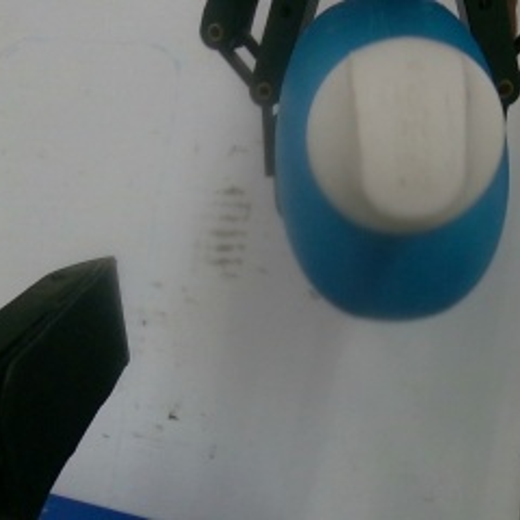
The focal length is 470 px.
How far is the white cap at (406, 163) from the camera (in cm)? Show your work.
Real size ≈ 3.2 cm
Endpoints: (406, 37), (406, 232)
Size in the image = 232 - 37 = 195 px
Distance from the camera = focal length × real size / size in the image = 470 × 3.2 / 195 = 7.7 cm
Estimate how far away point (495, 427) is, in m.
0.323
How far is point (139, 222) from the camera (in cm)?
37.9
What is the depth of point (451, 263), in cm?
9.0
